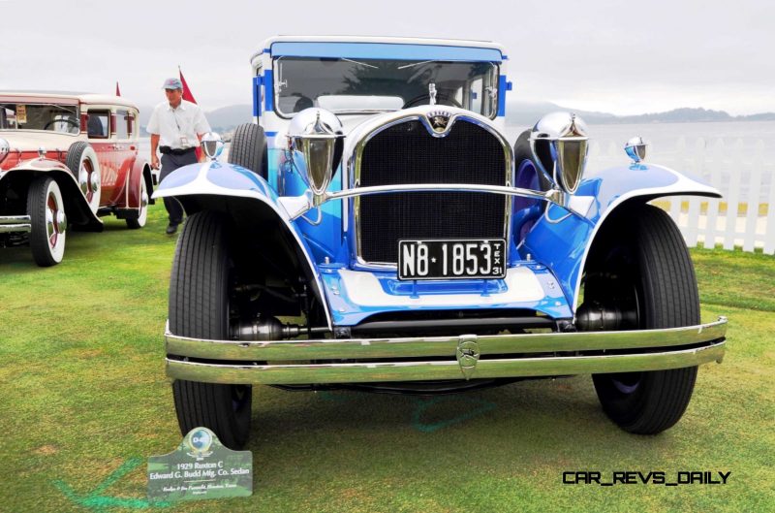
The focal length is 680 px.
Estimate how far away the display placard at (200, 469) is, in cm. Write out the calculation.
Edges: (146, 465), (252, 464)
Real span ≈ 36.0 cm
Apparent span = √((252 − 146)² + (465 − 464)²) = 106 px
Distance = focal length × real span ÷ apparent span = 680 × 36.0 ÷ 106 = 230.9 cm
